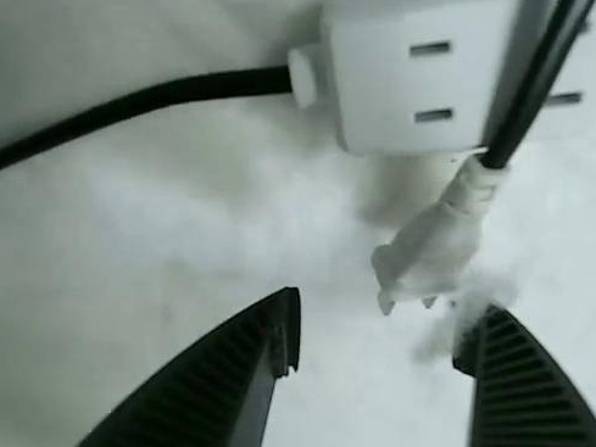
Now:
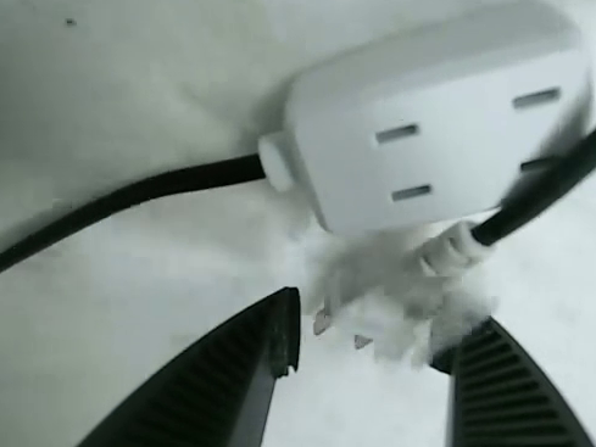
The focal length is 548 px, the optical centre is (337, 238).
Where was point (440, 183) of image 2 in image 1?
[462, 108]
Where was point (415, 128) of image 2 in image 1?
[447, 46]
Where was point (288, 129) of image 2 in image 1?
[323, 33]
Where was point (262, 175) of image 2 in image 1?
[288, 89]
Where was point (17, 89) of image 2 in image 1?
out of view
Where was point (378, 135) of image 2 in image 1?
[411, 49]
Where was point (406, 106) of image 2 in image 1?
[442, 22]
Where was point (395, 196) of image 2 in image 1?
[417, 118]
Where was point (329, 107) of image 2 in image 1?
[367, 14]
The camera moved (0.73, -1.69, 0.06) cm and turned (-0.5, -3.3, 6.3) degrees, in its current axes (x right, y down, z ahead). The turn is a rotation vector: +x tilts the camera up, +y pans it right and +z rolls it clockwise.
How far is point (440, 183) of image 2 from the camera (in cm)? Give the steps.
Match in image 1: (462, 108)
Lens distortion: small
With the camera's turn undone = (462, 108) rotated by (0.5, 3.3, -6.3) degrees = (480, 86)
Disparity in y = 86 − 183 = -97 px
Pixels from centre = 86 − 238 = -152 px
Depth = (focal length × move down − pixels from centre × move ahead) / disparity = (548 × (-1.69) − (-152) × 0.06) / (-97) = (-926.12 − (-9.12)) / (-97) = -917 / (-97) = 9.5 cm
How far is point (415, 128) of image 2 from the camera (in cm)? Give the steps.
Match in image 1: (447, 46)
Lens distortion: small
With the camera's turn undone = (447, 46) rotated by (0.5, 3.3, -6.3) degrees = (458, 25)
Disparity in y = 25 − 128 = -103 px
Pixels from centre = 25 − 238 = -213 px
Depth = (focal length × move down − pixels from centre × move ahead) / disparity = (548 × (-1.69) − (-213) × 0.06) / (-103) = (-926.12 − (-12.78)) / (-103) = -913.34 / (-103) = 8.9 cm
